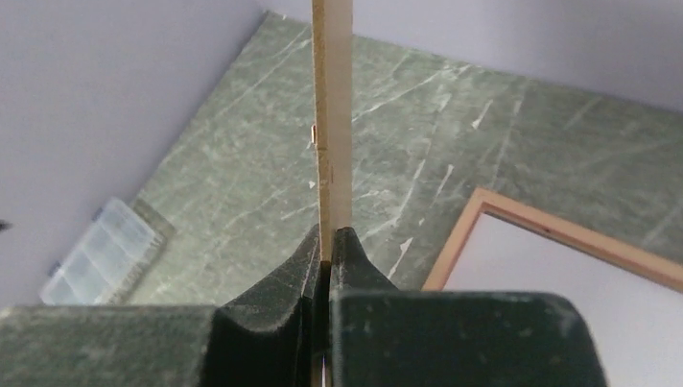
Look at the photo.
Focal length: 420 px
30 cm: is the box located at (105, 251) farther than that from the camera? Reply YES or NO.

YES

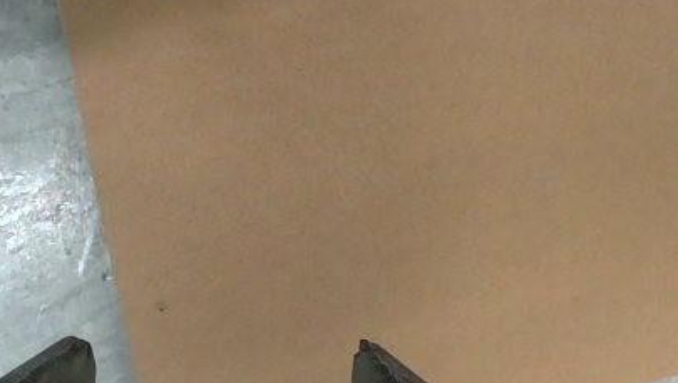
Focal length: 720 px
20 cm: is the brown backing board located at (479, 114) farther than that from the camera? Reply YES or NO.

YES

